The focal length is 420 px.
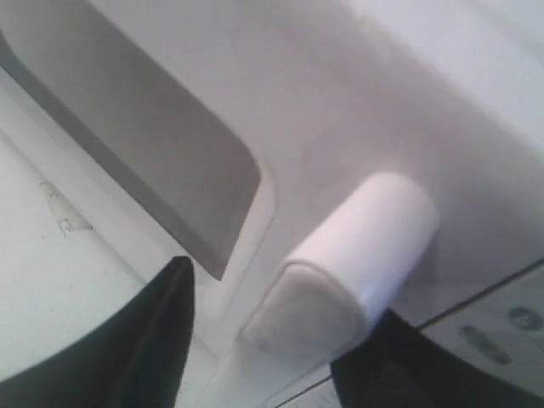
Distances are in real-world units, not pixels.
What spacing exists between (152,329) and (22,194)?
255 millimetres

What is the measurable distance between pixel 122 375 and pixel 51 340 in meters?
0.236

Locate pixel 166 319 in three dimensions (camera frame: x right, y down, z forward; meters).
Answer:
(-0.022, 0.028, 0.090)

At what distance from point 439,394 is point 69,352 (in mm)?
60

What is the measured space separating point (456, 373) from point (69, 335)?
0.848ft

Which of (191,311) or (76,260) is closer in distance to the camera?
(191,311)

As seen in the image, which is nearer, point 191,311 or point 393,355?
point 393,355

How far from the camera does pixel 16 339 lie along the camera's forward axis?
25.7 centimetres

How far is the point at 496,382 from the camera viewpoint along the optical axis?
6.8 cm

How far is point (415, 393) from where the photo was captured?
69 millimetres

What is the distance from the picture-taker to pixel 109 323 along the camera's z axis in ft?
0.274

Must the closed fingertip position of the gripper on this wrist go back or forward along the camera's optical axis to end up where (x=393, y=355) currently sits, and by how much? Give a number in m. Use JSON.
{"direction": "back", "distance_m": 0.040}

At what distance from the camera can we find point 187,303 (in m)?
0.109

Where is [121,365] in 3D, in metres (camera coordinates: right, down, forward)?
(-0.024, 0.029, 0.068)

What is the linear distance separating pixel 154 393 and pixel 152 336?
1.3cm

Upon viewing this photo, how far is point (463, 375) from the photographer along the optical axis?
0.070 metres

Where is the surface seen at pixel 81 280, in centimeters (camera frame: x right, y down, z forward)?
(-12.5, 6.2, 27.9)

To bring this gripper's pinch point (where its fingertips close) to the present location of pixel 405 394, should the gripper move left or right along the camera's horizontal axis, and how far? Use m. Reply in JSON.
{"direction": "right", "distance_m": 0.024}

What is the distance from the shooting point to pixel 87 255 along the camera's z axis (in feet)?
0.927

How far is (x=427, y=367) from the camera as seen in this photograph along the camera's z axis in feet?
0.236

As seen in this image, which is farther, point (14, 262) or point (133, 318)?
point (14, 262)

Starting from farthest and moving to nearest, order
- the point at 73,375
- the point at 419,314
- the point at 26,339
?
the point at 26,339 > the point at 419,314 > the point at 73,375

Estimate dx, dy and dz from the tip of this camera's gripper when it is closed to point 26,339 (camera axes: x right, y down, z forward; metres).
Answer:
(-0.148, 0.061, 0.138)

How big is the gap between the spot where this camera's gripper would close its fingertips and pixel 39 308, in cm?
21.2

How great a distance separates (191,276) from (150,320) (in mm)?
30

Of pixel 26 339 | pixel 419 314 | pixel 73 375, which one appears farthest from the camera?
pixel 26 339

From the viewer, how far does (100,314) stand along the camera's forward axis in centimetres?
27.3
